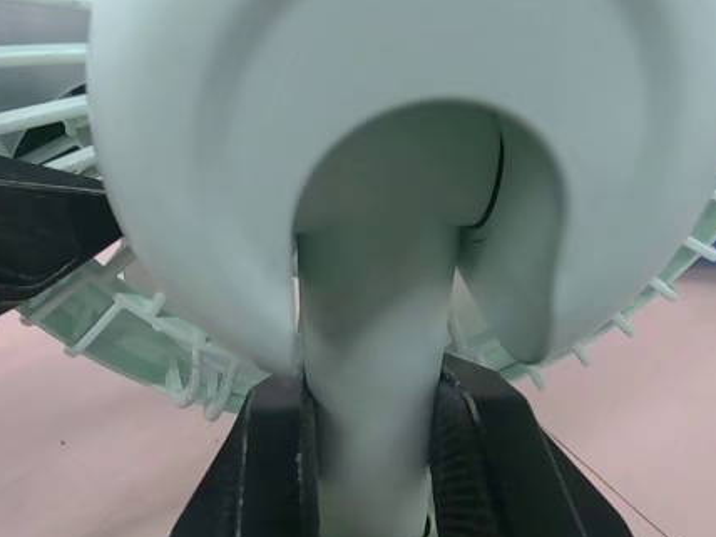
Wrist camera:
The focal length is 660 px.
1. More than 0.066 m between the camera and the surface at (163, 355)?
Yes
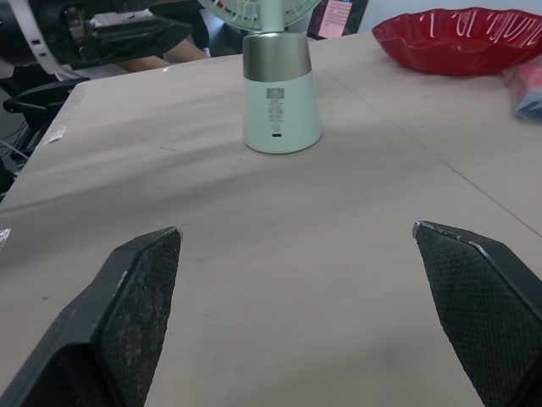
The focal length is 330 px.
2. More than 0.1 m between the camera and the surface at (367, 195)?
Yes
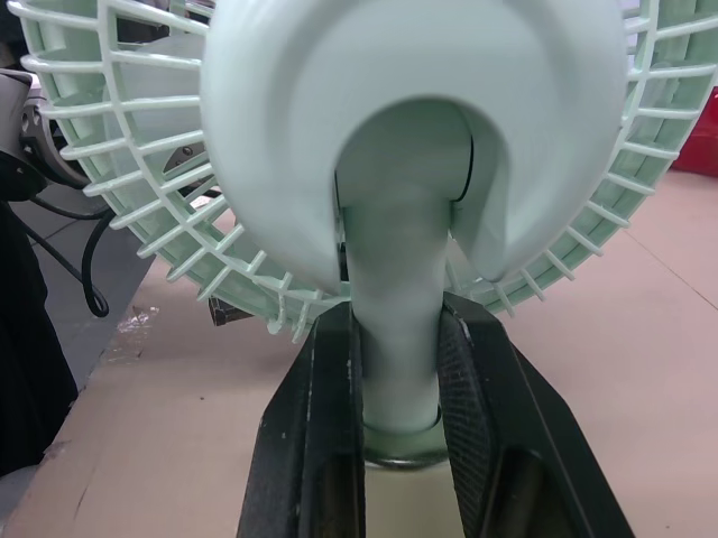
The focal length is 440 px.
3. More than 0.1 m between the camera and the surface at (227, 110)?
No
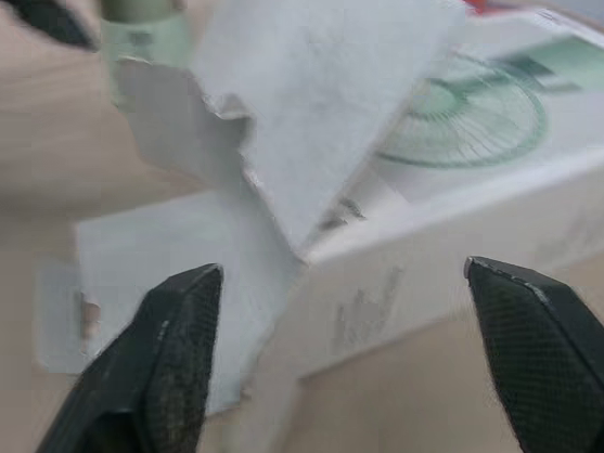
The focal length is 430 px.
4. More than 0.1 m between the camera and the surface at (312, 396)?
Yes
